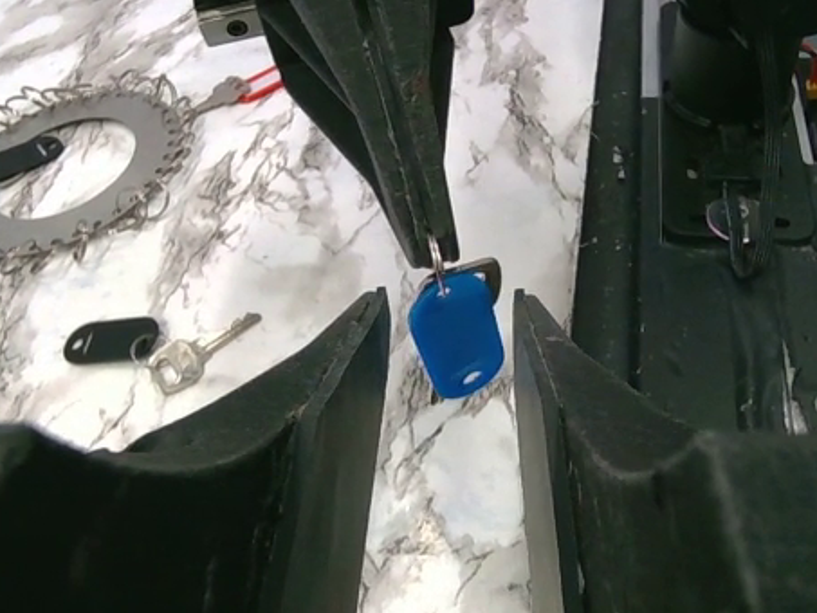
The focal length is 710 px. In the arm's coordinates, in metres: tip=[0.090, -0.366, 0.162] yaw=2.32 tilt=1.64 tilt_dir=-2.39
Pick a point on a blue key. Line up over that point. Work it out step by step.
Blue key: at (457, 334)
Going straight down, the gripper lands at: (503, 555)
Error right in the image ≈ -0.001 m
Error up in the image ≈ 0.011 m
Image right, in the arm's axes = (cos(yaw), sin(yaw)) = (cos(2.32), sin(2.32)) = (-0.681, 0.732)
Image up, in the arm's axes = (-sin(yaw), cos(yaw)) = (-0.732, -0.681)
Move = error right * image right + error up * image up = -0.001 * (-0.681, 0.732) + 0.011 * (-0.732, -0.681) = (-0.007, -0.008) m
Goal = tip + move = (0.090, -0.366) + (-0.007, -0.008) = (0.083, -0.374) m
Distance to move = sqrt((-0.007)^2 + (-0.008)^2) = 0.011 m
Already lined up (within 0.02 m)? 0.011 < 0.02, so yes
